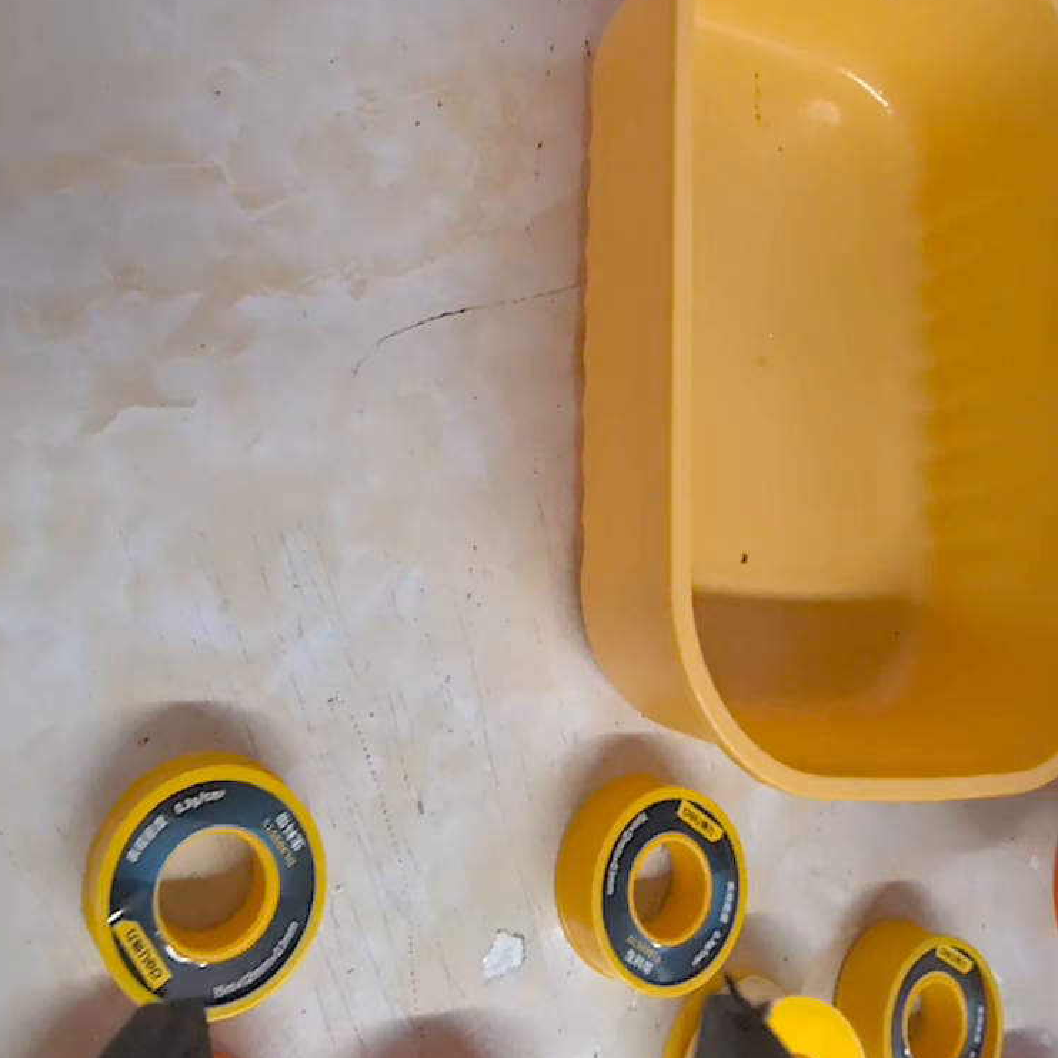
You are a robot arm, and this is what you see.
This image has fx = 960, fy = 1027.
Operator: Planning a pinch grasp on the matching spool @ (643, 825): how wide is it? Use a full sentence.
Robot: The matching spool @ (643, 825) is roughly 2.3in across.
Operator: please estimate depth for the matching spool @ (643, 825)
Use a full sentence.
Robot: The z-distance from the camera to the matching spool @ (643, 825) is 10.5in.
